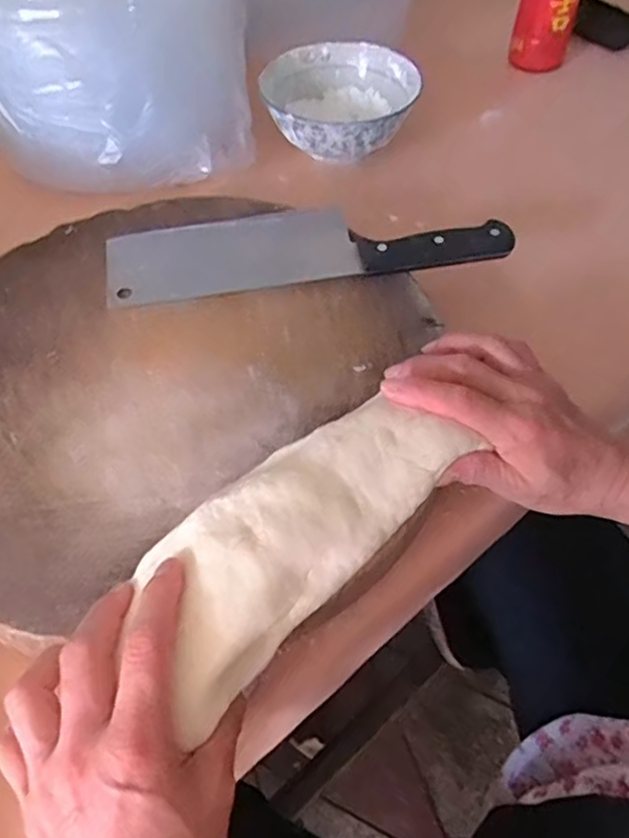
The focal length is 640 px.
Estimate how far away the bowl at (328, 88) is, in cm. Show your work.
Endpoints: (259, 90), (421, 90)
Actual size ≈ 15.5 cm
Size in pixels = 421 - 259 = 162 px
Depth = focal length * actual size / size in pixels = 640 * 15.5 / 162 = 61.2 cm
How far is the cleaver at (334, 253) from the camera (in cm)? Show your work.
Endpoints: (107, 276), (505, 224)
Actual size ≈ 29.8 cm
Size in pixels = sqrt((505 - 107)^2 + (276 - 224)^2) = 401 px
Depth = focal length * actual size / size in pixels = 640 * 29.8 / 401 = 47.6 cm
